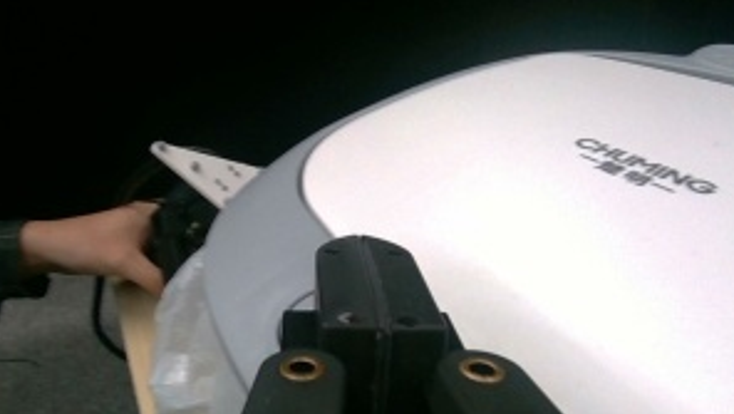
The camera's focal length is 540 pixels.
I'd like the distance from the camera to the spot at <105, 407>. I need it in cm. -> Approx. 111.8 centimeters
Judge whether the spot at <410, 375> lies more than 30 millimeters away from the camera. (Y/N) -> Y
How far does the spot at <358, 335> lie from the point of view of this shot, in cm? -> Approx. 7.9 centimeters
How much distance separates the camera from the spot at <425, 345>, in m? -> Approx. 0.079 meters
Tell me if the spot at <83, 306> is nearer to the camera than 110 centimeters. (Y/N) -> N
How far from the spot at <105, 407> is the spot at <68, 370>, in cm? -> Approx. 16.5 centimeters
